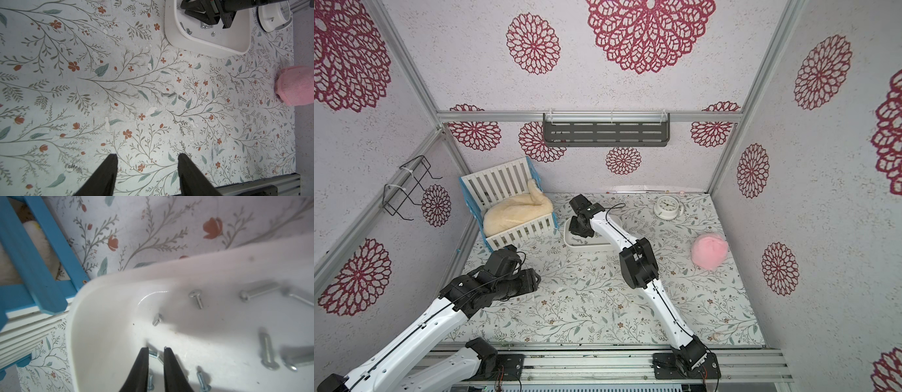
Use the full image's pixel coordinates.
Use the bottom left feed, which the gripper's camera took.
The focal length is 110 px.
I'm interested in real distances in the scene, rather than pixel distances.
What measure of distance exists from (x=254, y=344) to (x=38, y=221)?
258mm

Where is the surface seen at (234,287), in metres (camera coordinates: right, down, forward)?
(0.063, -0.003, 0.087)

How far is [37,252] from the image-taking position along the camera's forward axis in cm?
11.5

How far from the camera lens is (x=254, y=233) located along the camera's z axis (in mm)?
82

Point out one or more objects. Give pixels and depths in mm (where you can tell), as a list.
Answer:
- small screw (153,355): 123 mm
- box (118,275)

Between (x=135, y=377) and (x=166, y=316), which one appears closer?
(x=135, y=377)

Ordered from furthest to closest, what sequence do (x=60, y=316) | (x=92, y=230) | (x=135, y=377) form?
1. (x=60, y=316)
2. (x=92, y=230)
3. (x=135, y=377)

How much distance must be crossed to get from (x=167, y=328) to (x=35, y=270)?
0.14 m

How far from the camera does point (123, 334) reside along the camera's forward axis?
123 mm

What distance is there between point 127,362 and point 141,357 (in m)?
0.06

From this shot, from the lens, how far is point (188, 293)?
101 millimetres

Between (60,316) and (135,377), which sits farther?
(60,316)

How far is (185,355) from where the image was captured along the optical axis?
0.11 metres

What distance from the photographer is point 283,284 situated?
0.249 ft

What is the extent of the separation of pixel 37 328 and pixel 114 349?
0.481 ft

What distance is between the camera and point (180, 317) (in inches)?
4.25

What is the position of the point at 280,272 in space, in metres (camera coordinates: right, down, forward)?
(0.086, -0.012, 0.075)

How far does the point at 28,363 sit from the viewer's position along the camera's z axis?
10.30 inches
